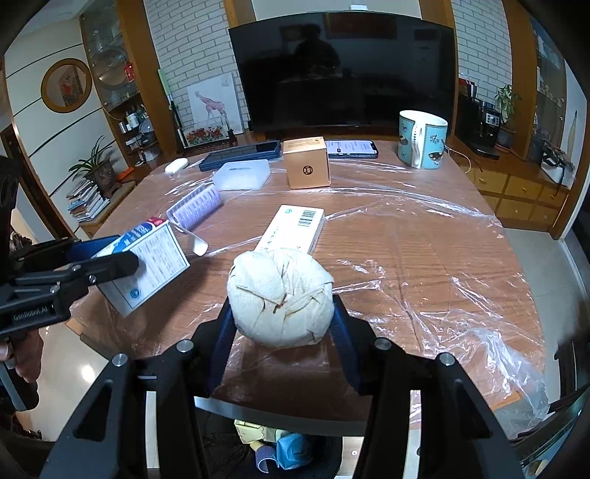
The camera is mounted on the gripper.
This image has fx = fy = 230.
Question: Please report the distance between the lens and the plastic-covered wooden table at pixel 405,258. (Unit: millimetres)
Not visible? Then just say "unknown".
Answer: 200 millimeters.

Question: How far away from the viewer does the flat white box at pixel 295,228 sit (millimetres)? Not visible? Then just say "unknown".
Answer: 230 millimeters.

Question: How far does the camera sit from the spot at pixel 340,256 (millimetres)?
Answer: 217 millimeters.

